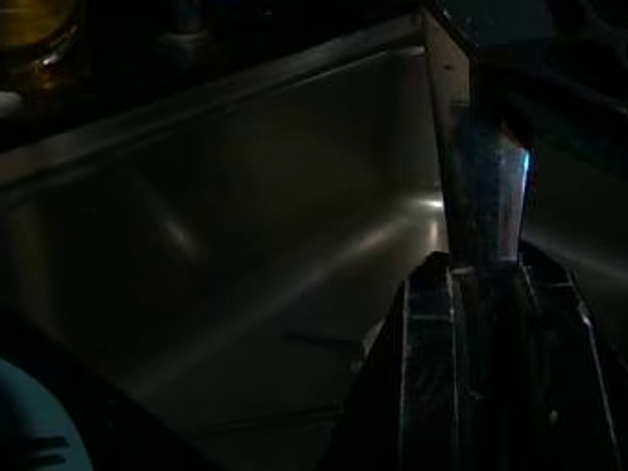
**Question:** The point at x=451, y=211 and the point at x=159, y=355: distance (millimetres)? No need to be exact. Don't use digits.
**Answer:** five hundred six millimetres

**Question:** The point at x=61, y=78 and the point at x=399, y=250: distance (millimetres)? No need to be exact. Don't use digits.
**Answer:** three hundred twenty-four millimetres

**Question:** The point at x=471, y=8 and the point at x=401, y=385: distance (millimetres)? No need to be exact. Don't use digits.
**Answer:** forty-nine millimetres

**Question:** From where the camera is, is the point at x=241, y=309 the more distant one compared to the point at x=451, y=211? (yes/no)
**Answer:** yes

**Question:** Camera-to-point at x=471, y=8 range (millimetres)? No need to be exact. Don't use digits.
**Answer:** ninety-three millimetres

**Question:** At what distance from the camera does the point at x=401, y=385 appear (millimetres)? No need to be exact. Don't use digits.
**Answer:** seventy-six millimetres

**Question:** From the camera, how far is the point at x=61, y=78 (millimetres)? No need to be exact. Don't use digits.
**Answer:** five hundred thirty-two millimetres

**Question:** Hey, which is nearer the camera, the point at x=399, y=250 or the point at x=159, y=355?
**Answer:** the point at x=159, y=355

